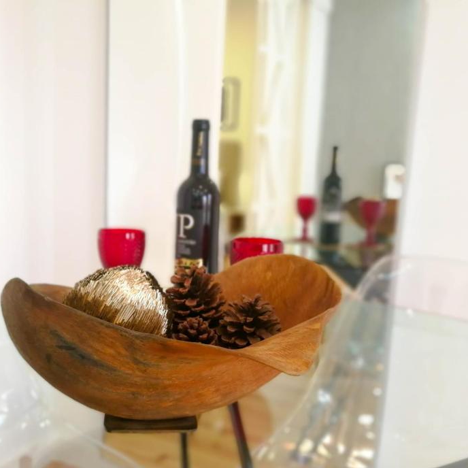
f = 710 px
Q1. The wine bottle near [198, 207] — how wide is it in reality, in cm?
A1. 6.8 centimeters

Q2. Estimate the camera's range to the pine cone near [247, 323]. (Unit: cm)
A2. 84.8 centimeters

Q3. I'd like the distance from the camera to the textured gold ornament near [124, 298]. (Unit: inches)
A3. 31.7 inches

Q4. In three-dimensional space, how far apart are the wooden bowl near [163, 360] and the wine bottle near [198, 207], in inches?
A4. 22.5 inches

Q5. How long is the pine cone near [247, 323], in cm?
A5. 7.3 centimeters

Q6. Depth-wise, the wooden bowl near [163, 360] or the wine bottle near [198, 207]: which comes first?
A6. the wooden bowl

